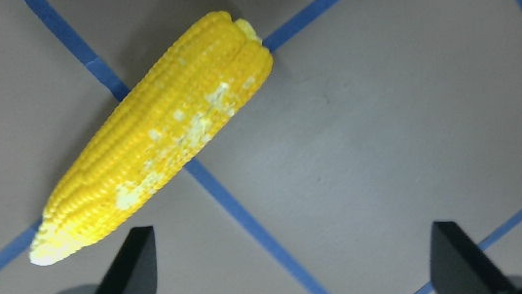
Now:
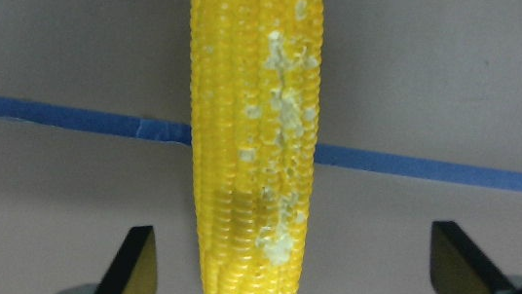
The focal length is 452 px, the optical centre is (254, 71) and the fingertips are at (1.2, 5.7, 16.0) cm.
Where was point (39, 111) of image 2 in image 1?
[37, 0]
